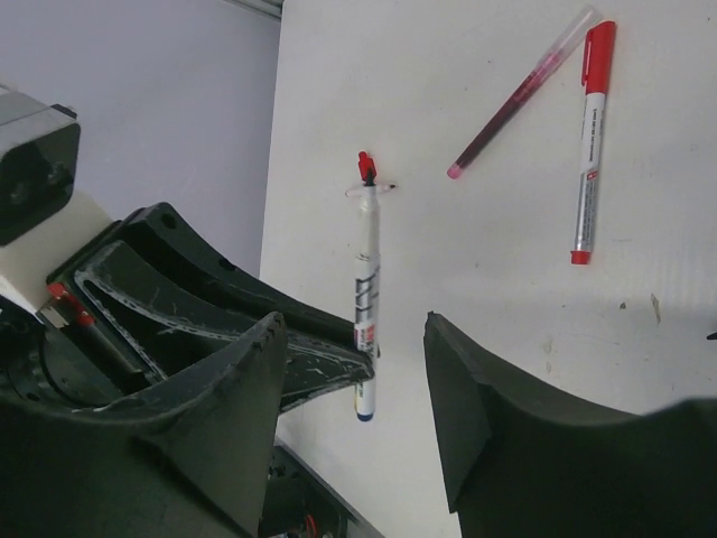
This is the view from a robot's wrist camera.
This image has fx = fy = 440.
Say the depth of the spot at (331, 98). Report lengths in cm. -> 56.1 cm or so.
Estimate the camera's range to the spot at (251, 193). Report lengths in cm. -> It's about 81.0 cm away.
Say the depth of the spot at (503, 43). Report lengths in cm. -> The camera is 32.3 cm from the spot at (503, 43).
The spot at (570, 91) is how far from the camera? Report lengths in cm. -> Approximately 27.3 cm.
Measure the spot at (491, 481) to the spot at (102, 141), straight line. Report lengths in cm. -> It's about 77.8 cm.
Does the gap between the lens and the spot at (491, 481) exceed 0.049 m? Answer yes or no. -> yes
